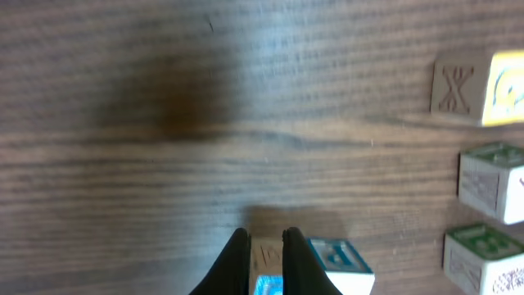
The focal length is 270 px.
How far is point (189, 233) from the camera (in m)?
0.138
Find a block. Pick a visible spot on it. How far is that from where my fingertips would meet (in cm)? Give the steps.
Where the fingertips would meet: pixel (260, 242), depth ≈ 9.5 cm
Block: pixel (477, 95), depth ≈ 11.5 cm
Ahead = object depth - fingertip depth = 11.5 - 9.5 = 2.0 cm
Right of the fingertips ≈ 9.4 cm
Down from the fingertips ≈ -5.7 cm
Distance = sqrt(ahead^2 + right^2 + down^2) = sqrt(2.0^2 + 9.4^2 + (-5.7)^2) = 11.2 cm
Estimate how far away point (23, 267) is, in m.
0.128
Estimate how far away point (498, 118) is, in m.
0.115
